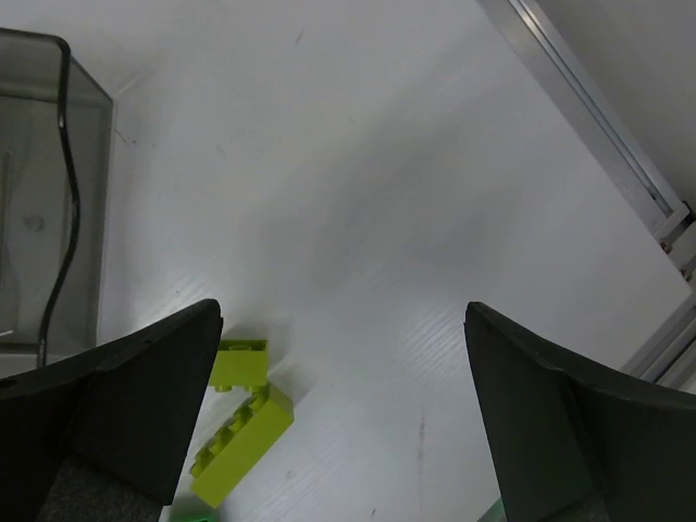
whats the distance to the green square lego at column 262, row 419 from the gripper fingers 12 cm from the fingertips.
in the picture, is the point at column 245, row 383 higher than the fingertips No.
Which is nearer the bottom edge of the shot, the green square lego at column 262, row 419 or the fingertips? The green square lego at column 262, row 419 is closer to the bottom edge than the fingertips.
